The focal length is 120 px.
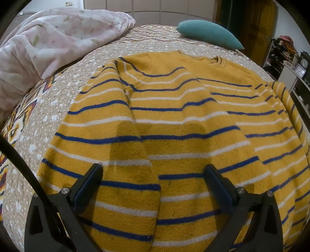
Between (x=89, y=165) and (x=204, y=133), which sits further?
(x=204, y=133)

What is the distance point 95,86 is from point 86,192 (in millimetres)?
142

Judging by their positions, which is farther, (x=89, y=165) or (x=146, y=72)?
(x=146, y=72)

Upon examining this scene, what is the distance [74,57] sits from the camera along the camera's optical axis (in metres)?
0.298

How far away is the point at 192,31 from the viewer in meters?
0.484

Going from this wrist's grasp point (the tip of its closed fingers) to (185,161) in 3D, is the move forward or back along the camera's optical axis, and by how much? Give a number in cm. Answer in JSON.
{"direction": "back", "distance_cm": 2.8}

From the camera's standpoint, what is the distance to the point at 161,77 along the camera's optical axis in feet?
0.620

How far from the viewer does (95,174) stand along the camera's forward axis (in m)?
0.083

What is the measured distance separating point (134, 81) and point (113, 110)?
0.278ft

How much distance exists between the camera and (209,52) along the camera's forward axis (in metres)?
0.353

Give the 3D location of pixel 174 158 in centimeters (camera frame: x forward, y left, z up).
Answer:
(10.5, -1.9, -2.5)

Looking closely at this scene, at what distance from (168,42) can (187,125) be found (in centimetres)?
46.2

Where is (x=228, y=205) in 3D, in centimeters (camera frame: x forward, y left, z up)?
(5.4, -4.8, -4.8)

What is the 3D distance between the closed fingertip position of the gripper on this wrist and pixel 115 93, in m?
0.092

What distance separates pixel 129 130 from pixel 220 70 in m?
0.238

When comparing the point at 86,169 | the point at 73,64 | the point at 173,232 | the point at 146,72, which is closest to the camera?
the point at 173,232

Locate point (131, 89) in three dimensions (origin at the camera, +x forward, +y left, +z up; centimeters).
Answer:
(16.6, 3.2, 5.9)

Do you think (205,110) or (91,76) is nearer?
(205,110)

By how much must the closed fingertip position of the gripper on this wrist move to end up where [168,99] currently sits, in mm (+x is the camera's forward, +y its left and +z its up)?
(23, -20, 75)

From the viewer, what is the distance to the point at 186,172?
0.316ft

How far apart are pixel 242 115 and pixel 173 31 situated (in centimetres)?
94.1

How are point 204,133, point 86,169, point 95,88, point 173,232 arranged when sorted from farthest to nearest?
point 95,88, point 204,133, point 86,169, point 173,232

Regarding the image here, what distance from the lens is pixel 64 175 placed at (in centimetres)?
9.0

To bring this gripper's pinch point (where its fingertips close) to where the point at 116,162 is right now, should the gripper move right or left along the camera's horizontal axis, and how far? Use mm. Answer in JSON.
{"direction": "left", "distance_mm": 30}

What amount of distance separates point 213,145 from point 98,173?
0.111 m

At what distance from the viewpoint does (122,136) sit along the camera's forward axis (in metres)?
0.103

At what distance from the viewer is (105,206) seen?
73 millimetres
